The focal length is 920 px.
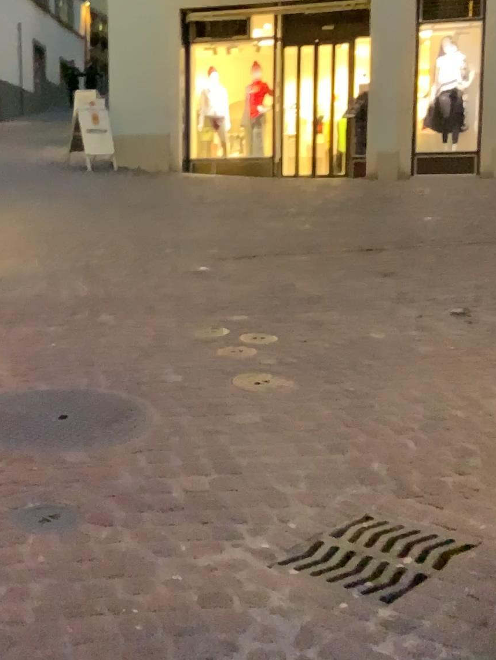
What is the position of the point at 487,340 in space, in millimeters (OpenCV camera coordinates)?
(1213, 52, 4799)

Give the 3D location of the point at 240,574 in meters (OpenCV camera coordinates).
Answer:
(-0.02, 0.64, 2.44)

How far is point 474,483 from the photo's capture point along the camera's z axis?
3.05 m

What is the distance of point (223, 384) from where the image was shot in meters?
3.98

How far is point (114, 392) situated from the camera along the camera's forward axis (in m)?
3.82

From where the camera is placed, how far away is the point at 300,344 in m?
4.58

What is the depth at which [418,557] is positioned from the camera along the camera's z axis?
2.57m

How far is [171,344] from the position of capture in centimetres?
452

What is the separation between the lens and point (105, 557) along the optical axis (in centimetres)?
247

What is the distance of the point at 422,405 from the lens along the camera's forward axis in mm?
3769

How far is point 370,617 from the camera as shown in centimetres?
222
